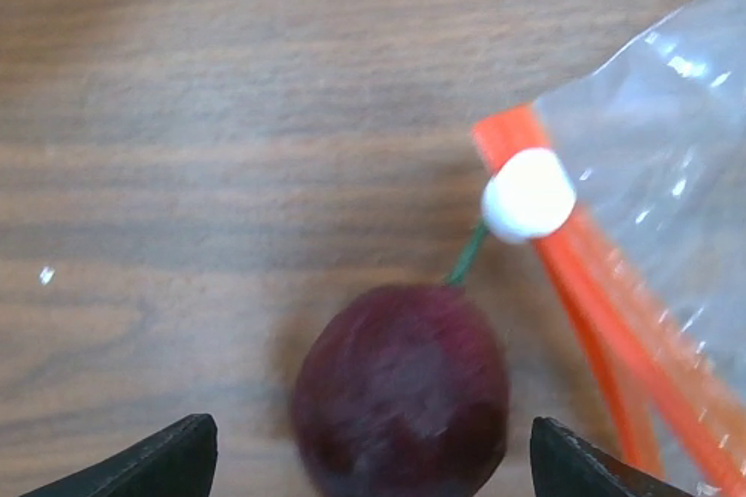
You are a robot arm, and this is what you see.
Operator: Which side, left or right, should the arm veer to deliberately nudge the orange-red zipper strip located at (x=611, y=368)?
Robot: right
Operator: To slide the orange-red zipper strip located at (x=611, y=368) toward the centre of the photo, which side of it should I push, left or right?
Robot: right
